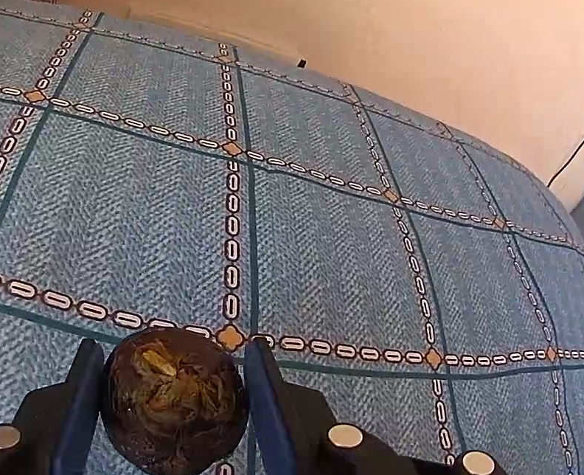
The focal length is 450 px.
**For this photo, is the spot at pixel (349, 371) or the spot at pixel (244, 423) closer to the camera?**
spot at pixel (244, 423)

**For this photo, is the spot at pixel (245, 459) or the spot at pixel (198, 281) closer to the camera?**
spot at pixel (245, 459)

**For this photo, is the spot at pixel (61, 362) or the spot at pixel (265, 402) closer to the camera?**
spot at pixel (265, 402)

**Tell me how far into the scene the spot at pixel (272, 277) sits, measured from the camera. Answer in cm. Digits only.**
23.4

